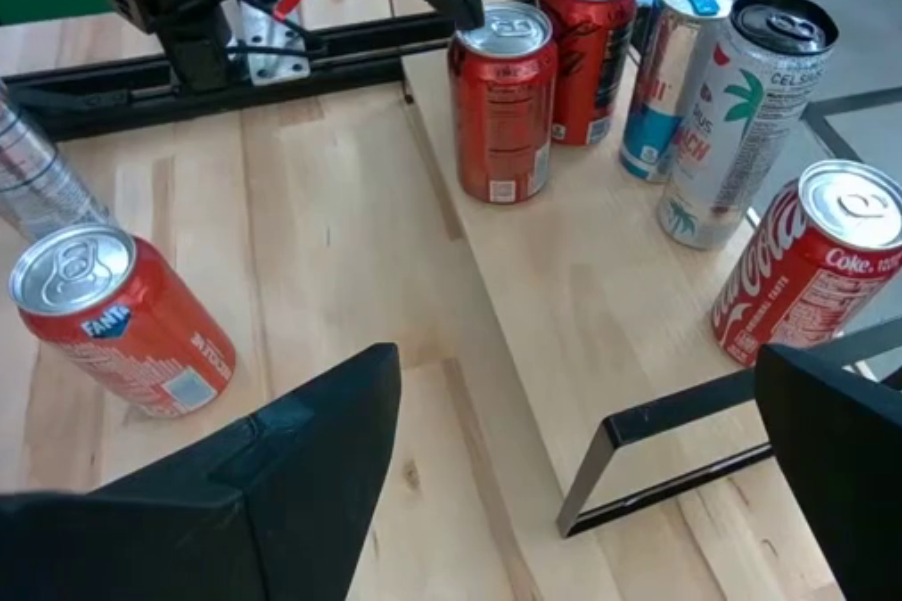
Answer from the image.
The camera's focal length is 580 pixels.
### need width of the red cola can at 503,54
58mm.

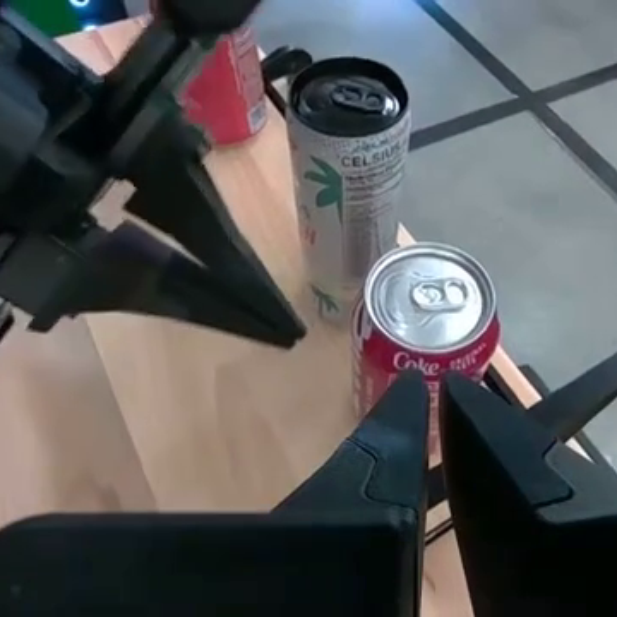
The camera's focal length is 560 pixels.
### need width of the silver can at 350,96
49mm.

